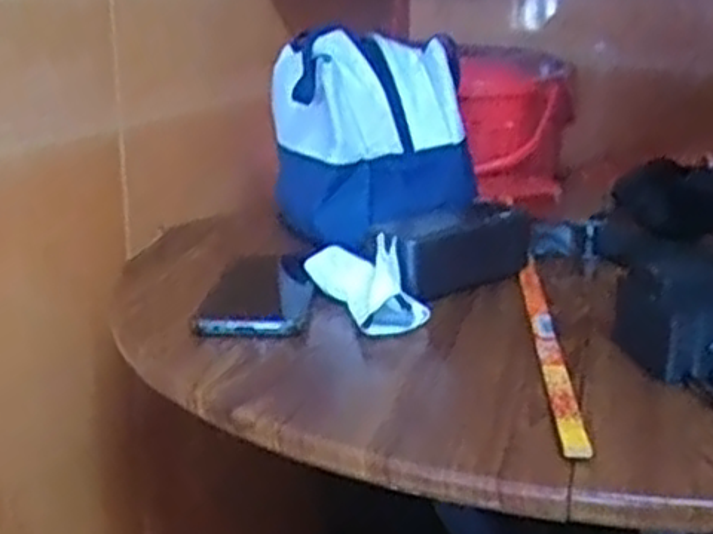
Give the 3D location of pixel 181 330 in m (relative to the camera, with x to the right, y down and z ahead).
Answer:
(-0.124, 0.045, 0.706)

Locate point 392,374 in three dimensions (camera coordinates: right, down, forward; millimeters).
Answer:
(23, 69, 648)

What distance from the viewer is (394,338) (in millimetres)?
669

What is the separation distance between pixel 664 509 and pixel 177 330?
1.199 feet

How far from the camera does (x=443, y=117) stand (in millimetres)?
896

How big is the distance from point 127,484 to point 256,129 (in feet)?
1.431

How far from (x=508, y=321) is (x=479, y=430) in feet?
0.568

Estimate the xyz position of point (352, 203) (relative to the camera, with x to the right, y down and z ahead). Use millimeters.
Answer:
(-3, -57, 904)

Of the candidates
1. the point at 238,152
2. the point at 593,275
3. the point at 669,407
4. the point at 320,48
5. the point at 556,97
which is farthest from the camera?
the point at 556,97

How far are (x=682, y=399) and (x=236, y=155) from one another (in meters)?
0.733

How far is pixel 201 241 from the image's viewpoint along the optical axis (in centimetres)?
92.0

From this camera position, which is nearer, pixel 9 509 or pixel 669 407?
pixel 669 407

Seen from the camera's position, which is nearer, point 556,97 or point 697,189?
point 697,189

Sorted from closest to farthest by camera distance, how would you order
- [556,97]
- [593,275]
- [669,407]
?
[669,407], [593,275], [556,97]

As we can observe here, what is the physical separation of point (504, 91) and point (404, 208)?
43.6 cm

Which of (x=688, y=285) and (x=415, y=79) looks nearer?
(x=688, y=285)

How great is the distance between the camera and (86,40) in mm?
931

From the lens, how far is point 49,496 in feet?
2.952

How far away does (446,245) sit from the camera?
0.827 m

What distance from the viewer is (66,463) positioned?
3.033 ft

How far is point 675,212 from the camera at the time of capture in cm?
96.2

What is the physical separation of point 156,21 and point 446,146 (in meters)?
0.324

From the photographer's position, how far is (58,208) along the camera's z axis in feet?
2.883
